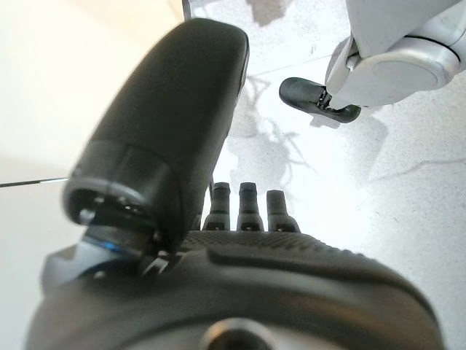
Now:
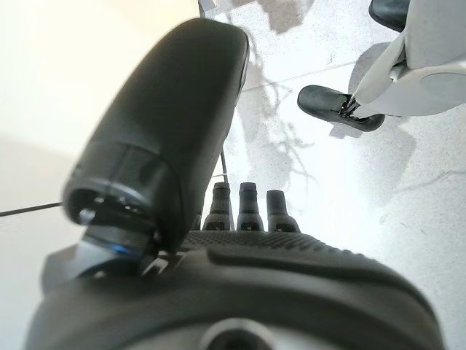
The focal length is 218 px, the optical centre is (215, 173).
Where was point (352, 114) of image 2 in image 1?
[328, 106]
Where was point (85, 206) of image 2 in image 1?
on the gripper
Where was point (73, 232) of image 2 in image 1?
[39, 213]
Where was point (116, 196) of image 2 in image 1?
on the gripper
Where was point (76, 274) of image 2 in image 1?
on the gripper
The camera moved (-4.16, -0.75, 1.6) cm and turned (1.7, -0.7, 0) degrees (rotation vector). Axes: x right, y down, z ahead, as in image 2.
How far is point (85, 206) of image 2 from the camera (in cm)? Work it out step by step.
In image 1: it moves with the camera, so can't triangulate
Estimated depth: about 5.5 cm
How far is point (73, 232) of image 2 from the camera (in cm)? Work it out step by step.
In image 1: (39, 213)
Lens distortion: small
With the camera's turn undone = (39, 213) rotated by (-1.7, 0.7, 0) degrees = (42, 219)
Shift in x = 42 - 73 = -31 px
Pixels from centre = 42 - 215 = -173 px
Depth = (focal length * move right - pixels from centre * move ahead) / shift = (218 * (-4.16) - (-173) * 1.6) / (-31) = (-906.88 - (-276.8)) / (-31) = -630.08 / (-31) = 20.3 cm
